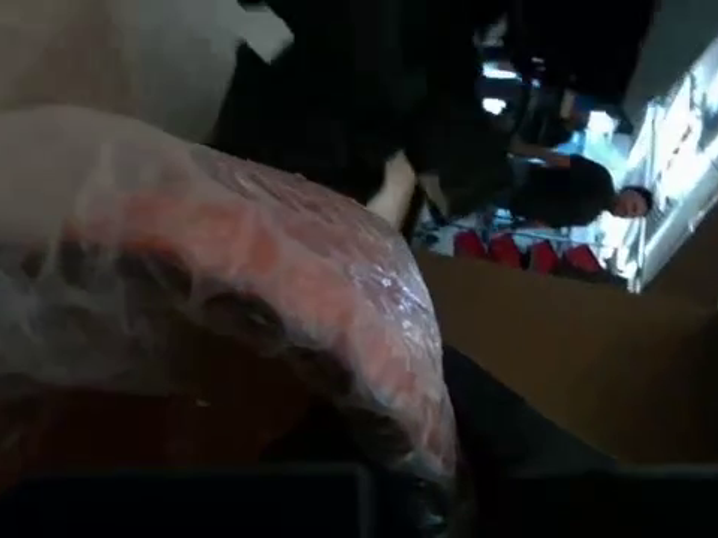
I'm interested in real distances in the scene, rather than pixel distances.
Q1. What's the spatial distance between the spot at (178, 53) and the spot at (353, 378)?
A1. 22.5 cm

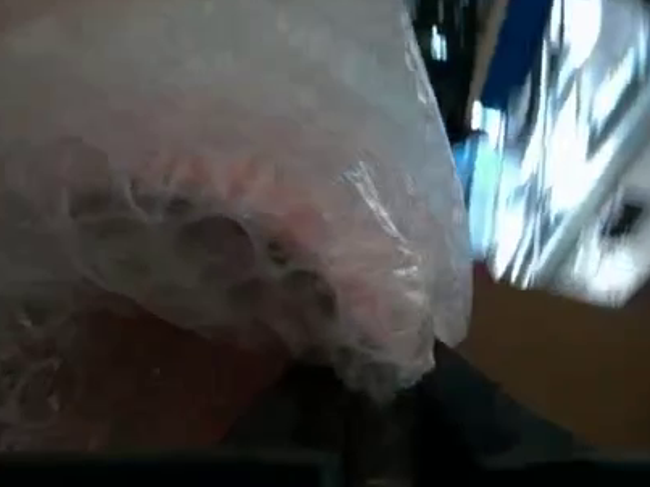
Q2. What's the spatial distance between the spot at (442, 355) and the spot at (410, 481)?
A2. 1.9 cm

